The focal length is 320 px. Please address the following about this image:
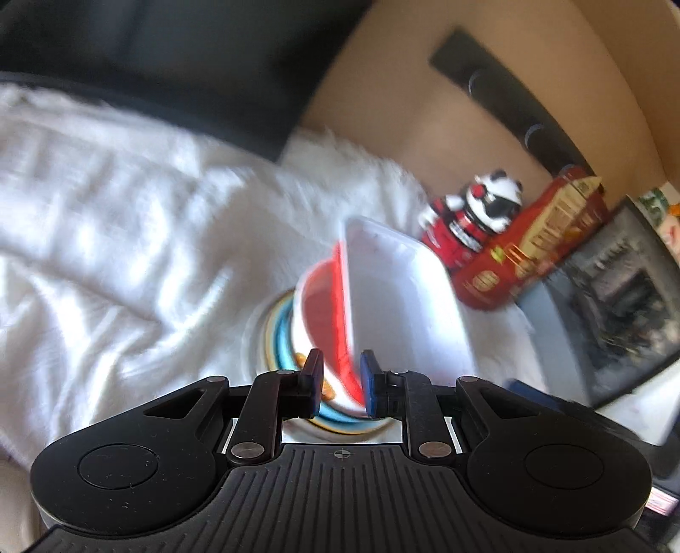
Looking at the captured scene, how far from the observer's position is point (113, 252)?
0.876 ft

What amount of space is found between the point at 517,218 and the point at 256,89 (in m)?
0.437

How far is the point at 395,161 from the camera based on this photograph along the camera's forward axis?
1.784 ft

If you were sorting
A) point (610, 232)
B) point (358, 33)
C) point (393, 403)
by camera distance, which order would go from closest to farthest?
point (393, 403), point (358, 33), point (610, 232)

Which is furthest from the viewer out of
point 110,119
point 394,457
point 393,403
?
point 110,119

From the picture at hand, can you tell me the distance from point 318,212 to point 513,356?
505mm

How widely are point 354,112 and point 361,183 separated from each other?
12.3 centimetres

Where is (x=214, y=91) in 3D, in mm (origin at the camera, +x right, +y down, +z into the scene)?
(-159, -233, 322)

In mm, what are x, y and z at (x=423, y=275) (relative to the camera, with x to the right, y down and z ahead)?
(80, -3, 306)

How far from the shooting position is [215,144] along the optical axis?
362 mm

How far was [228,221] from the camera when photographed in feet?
1.178

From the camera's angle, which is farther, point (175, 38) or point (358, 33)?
point (358, 33)

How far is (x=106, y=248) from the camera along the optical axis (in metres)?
0.263

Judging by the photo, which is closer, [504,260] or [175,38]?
[175,38]

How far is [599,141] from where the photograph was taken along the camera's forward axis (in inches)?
17.93

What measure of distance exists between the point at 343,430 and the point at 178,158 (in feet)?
1.177

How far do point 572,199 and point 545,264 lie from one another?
176 mm

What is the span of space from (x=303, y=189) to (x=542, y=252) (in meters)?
0.437

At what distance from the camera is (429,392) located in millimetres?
86

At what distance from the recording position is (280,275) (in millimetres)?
406

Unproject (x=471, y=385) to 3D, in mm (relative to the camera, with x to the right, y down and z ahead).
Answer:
(39, 32, 87)

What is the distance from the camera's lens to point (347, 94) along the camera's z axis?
17.82 inches

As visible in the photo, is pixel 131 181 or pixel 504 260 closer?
pixel 131 181
